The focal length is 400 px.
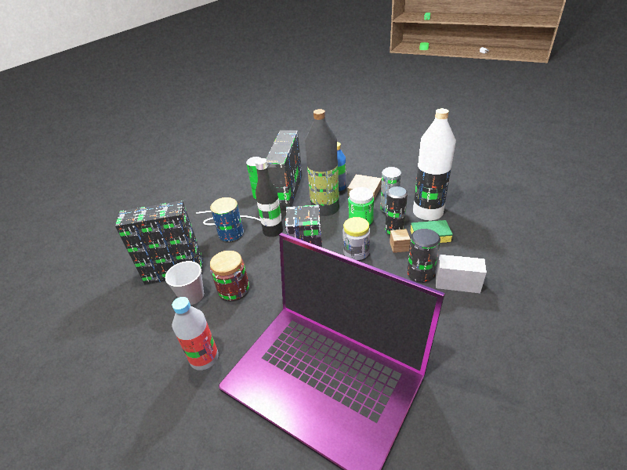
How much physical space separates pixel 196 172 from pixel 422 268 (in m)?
0.922

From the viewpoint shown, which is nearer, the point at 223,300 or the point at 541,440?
the point at 541,440

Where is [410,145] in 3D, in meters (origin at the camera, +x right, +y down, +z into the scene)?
(0.369, -0.342, 1.506)

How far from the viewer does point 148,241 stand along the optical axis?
94.7cm

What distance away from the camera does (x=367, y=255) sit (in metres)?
1.042

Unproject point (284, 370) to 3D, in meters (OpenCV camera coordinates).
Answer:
(-0.059, 0.272, 0.796)

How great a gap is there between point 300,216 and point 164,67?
84.67 inches

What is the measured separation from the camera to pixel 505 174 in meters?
1.307

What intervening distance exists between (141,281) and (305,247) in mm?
516

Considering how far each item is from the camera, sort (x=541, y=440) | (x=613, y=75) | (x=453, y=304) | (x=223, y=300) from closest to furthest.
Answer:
1. (x=541, y=440)
2. (x=453, y=304)
3. (x=223, y=300)
4. (x=613, y=75)

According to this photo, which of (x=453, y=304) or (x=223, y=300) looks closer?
(x=453, y=304)

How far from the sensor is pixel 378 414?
71.4cm

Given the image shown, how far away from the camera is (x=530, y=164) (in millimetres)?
1344

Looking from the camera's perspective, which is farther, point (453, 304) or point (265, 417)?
point (453, 304)

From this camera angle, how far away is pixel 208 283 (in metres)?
1.016

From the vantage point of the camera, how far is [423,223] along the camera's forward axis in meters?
1.096

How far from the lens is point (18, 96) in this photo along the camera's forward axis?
7.491 ft

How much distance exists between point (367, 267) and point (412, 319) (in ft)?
0.408

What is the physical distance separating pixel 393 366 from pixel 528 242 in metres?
0.546

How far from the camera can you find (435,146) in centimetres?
100.4

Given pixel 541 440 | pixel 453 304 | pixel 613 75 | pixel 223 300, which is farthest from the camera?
pixel 613 75

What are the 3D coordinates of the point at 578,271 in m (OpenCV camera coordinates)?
(0.642, 0.088, 0.960)

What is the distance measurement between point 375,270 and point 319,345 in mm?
233
